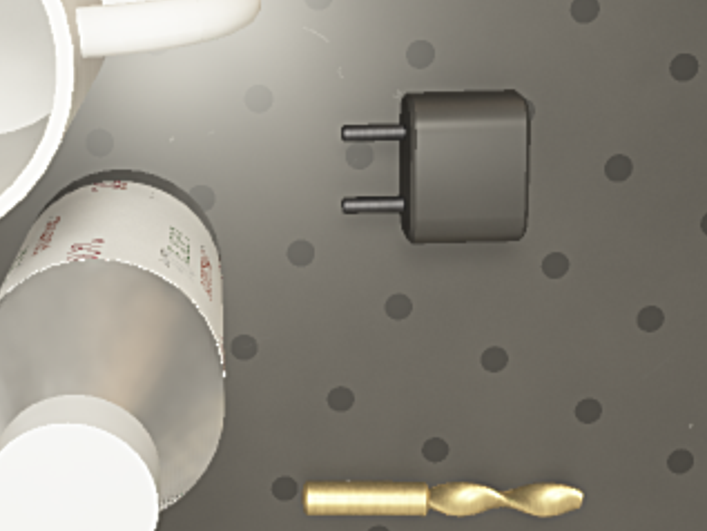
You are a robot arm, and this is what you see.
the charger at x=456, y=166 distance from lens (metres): 0.35
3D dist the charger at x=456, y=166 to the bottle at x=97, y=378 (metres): 0.13
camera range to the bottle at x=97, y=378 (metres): 0.25
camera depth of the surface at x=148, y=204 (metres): 0.33
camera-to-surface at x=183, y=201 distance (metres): 0.36
